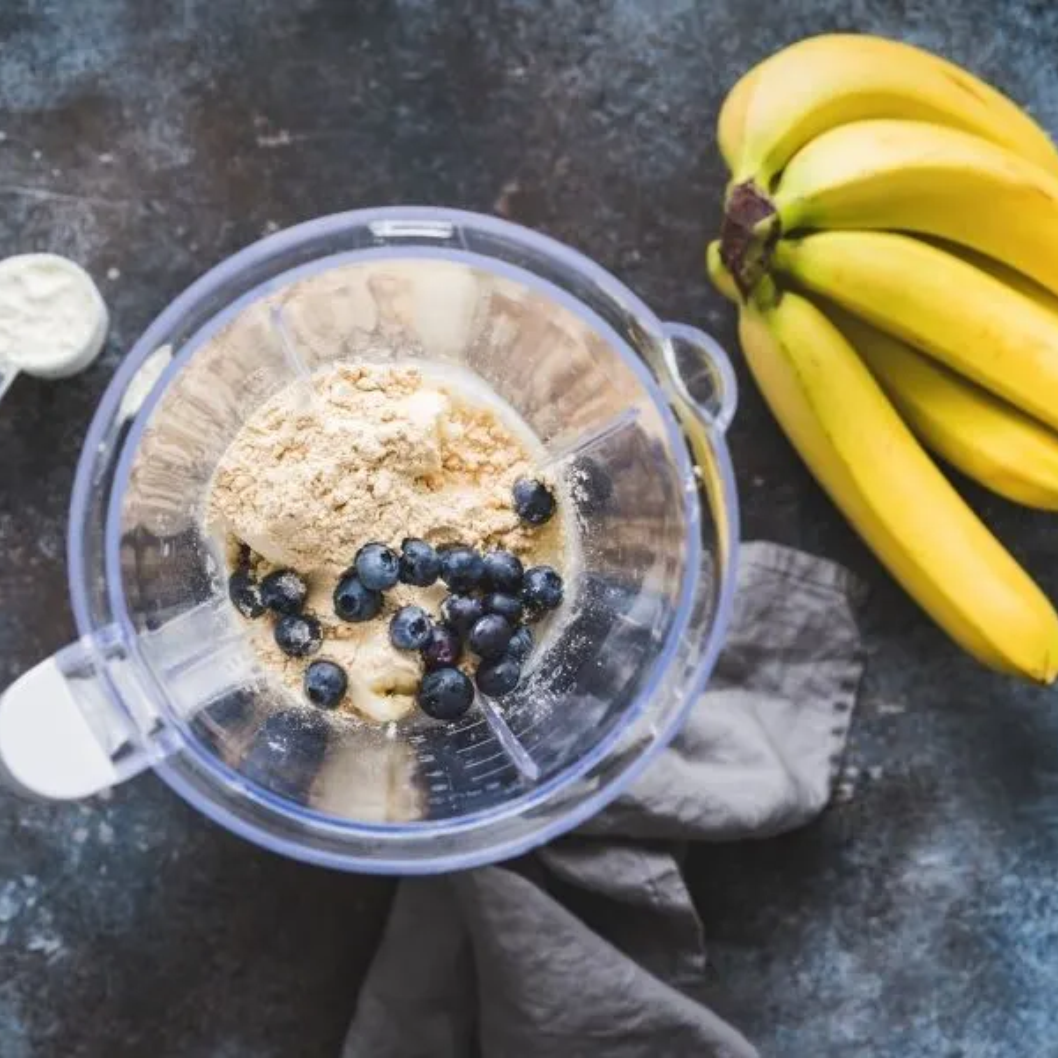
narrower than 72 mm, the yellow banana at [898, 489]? yep
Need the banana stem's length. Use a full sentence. Measured along its longest side, the banana stem is about 40 mm.
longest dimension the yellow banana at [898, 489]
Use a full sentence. At its longest, the yellow banana at [898, 489] measures roughly 169 mm.
